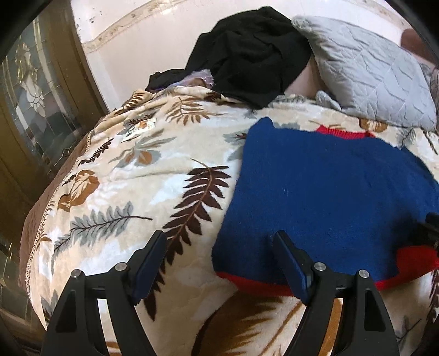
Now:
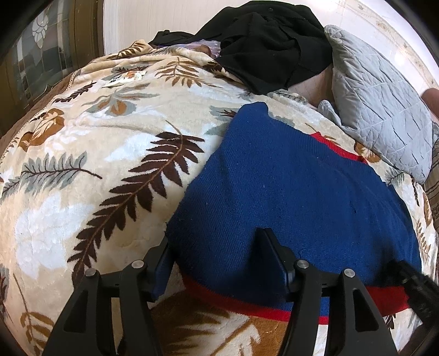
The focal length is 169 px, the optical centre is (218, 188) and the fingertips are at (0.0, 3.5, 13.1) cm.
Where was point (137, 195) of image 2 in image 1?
[186, 225]
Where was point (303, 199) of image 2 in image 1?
[319, 191]
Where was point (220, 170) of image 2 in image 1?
[247, 188]
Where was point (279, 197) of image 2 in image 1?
[299, 195]
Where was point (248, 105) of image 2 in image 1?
[254, 124]
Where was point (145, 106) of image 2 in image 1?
[168, 150]
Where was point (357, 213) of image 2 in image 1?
[373, 185]
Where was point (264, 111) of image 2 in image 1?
[269, 125]
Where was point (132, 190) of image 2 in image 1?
[182, 222]
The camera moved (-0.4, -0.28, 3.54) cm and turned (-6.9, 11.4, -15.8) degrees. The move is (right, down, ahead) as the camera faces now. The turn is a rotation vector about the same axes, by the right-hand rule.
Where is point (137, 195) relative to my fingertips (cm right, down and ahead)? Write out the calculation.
In image 1: (186, 225)
Lens distortion: small
Without the rotation = (186, 225) rotated by (6.9, -11.4, 15.8) degrees = (144, 191)
Disparity in x = 144 − 137 = 7 px, too small to triangulate
Estimated depth ≈ 14.5 cm
Right of the camera ≈ -7.7 cm
Down from the camera ≈ 0.6 cm
From the fingertips = (right, down, depth) − fingertips = (-7.7, 0.6, 14.5) − (0.0, 3.5, 13.1) = (-7.7, -2.9, 1.4) cm
Between the fingers? no
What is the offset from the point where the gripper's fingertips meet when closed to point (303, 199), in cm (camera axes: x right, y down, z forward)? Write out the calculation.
In image 1: (319, 191)
Lens distortion: too large to triangulate
Estimated depth ≈ 14.3 cm
Right of the camera ≈ 7.8 cm
Down from the camera ≈ 1.0 cm
From the fingertips = (right, down, depth) − fingertips = (7.8, 1.0, 14.3) − (0.0, 3.5, 13.1) = (7.8, -2.5, 1.2) cm
Between the fingers? no
